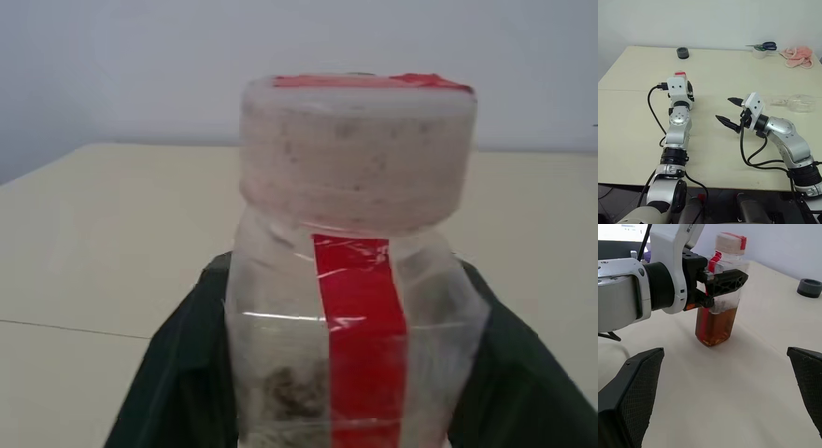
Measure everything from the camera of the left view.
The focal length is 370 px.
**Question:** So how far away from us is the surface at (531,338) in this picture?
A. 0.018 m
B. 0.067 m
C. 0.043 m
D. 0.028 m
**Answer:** B

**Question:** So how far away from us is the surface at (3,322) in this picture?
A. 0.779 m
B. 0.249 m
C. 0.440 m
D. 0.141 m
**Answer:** B

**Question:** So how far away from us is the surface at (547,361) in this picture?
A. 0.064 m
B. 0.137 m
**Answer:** A

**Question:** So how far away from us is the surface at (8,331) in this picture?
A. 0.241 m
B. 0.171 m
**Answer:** A

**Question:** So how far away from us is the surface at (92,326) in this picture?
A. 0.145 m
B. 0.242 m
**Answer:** B

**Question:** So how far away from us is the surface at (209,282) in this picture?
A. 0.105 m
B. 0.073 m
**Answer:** B

